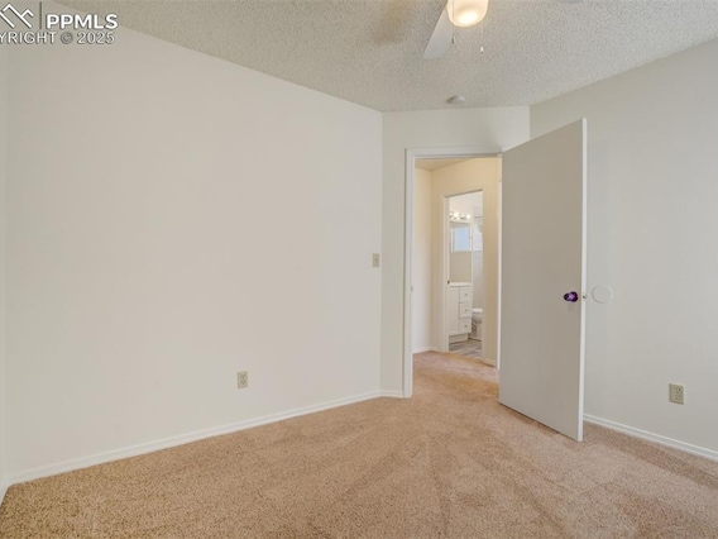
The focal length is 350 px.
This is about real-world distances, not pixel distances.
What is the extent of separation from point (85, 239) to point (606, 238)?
325cm

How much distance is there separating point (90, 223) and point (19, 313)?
0.54 meters

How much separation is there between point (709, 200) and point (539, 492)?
1.92m

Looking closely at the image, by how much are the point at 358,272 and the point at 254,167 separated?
112cm

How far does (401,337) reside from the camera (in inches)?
116

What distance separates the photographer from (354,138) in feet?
9.28

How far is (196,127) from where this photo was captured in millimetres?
2172

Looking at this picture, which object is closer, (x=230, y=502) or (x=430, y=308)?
(x=230, y=502)

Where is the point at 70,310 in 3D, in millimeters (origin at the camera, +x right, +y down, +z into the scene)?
(-1510, 215, 1837)

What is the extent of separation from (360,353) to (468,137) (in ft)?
6.57

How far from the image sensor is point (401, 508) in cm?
154

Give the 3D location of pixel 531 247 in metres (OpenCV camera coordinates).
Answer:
(1.27, -0.16, 2.53)

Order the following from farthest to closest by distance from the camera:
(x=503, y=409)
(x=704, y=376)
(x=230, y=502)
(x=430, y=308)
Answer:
(x=430, y=308), (x=503, y=409), (x=704, y=376), (x=230, y=502)

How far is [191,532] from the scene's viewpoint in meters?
1.41

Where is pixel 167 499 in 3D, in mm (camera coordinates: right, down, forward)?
(-884, 1061, 1616)

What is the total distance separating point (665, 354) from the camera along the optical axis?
2.16 m

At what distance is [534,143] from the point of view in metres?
2.48

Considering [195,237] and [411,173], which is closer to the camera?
[195,237]

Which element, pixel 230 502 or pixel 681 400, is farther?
pixel 681 400

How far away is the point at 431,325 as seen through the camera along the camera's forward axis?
4.79 meters

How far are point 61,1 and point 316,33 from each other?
128cm

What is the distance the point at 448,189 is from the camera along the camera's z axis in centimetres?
456

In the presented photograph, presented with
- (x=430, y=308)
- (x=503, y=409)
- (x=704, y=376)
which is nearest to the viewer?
(x=704, y=376)
